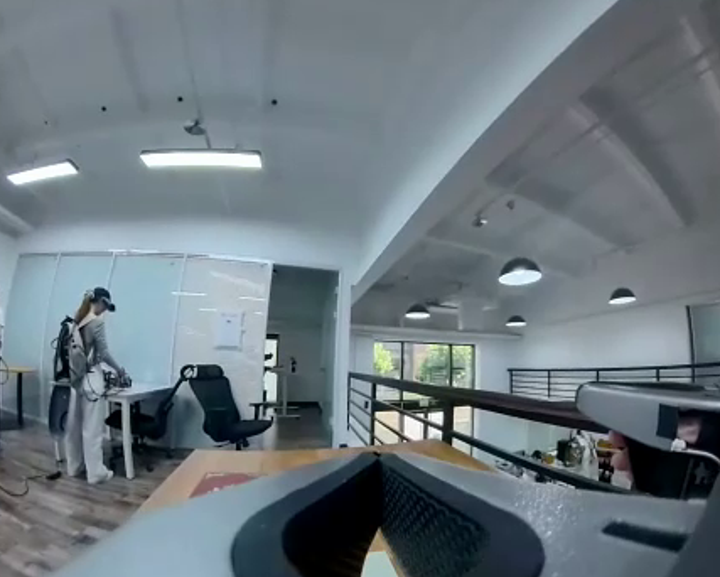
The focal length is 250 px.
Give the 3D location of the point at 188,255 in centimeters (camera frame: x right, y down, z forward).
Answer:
(-215.2, -46.7, 292.8)

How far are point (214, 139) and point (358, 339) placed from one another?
16.510 ft

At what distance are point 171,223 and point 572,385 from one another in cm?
851.3

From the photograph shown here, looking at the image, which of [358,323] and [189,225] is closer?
[189,225]

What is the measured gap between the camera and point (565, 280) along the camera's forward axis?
17.268ft

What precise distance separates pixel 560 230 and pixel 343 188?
3.742m

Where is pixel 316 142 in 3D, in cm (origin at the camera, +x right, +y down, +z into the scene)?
(-52.9, -174.6, 289.7)

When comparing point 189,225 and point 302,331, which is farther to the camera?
point 302,331

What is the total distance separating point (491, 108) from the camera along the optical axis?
0.993m

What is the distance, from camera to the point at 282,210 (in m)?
3.423

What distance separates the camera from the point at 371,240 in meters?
2.907

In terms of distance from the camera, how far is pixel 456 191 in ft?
4.800

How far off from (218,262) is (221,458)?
2806 mm

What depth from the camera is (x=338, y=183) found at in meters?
3.498

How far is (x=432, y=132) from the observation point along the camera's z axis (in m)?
1.635

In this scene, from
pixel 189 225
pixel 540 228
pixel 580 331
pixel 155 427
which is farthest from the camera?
pixel 580 331

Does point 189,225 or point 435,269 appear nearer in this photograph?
point 189,225

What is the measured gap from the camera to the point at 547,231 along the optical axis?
12.728 ft

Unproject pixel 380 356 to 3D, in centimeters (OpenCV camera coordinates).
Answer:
(51.0, 174.7, 631.9)

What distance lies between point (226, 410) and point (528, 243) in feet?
17.578

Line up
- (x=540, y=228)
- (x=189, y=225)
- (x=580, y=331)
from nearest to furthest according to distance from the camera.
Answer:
1. (x=189, y=225)
2. (x=540, y=228)
3. (x=580, y=331)

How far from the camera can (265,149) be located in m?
2.933

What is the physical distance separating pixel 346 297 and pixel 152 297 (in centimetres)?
243.4
